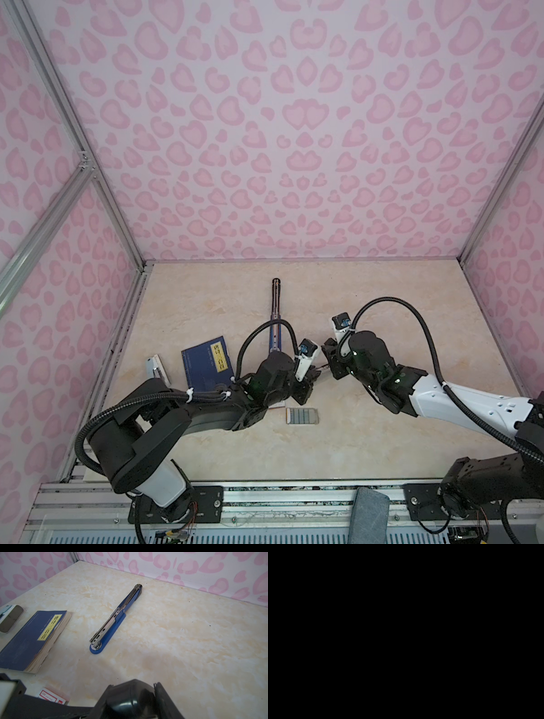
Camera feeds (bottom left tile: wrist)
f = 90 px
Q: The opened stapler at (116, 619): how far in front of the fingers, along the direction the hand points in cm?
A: approx. 21.2 cm
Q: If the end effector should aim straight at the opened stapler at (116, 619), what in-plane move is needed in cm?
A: left by 4.8 cm, up by 0.0 cm
